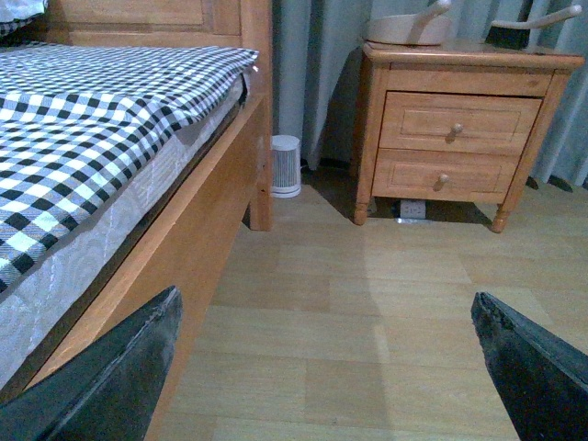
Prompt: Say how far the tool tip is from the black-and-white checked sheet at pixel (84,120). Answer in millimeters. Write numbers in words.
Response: three hundred fifty-four millimetres

